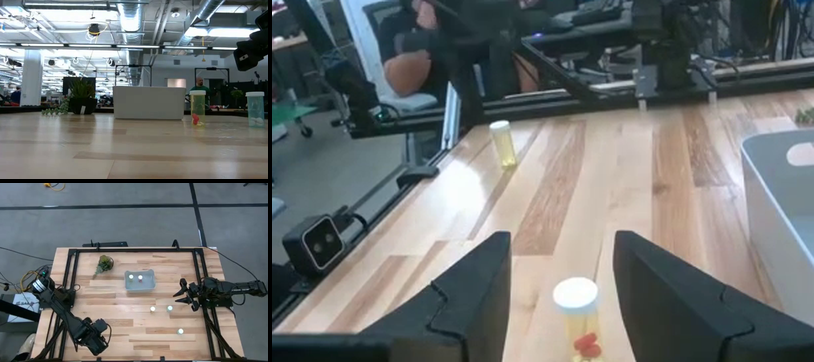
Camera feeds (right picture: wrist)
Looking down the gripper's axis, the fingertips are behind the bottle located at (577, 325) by 11 cm.
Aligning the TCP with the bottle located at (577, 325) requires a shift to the right.
